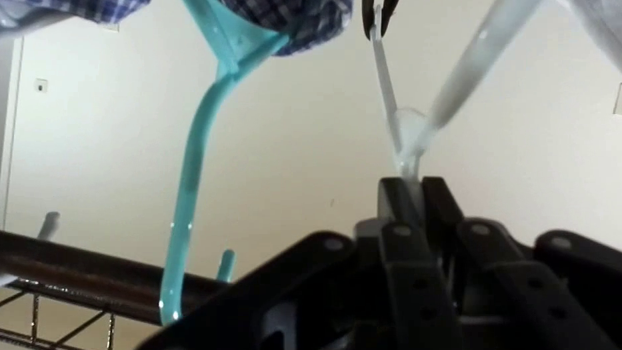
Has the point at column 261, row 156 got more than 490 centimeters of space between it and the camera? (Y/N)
N

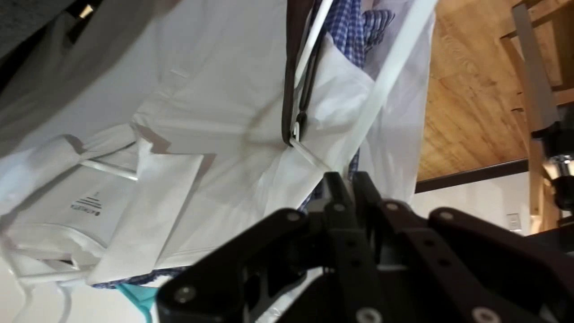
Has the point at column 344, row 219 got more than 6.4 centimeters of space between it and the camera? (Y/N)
Y

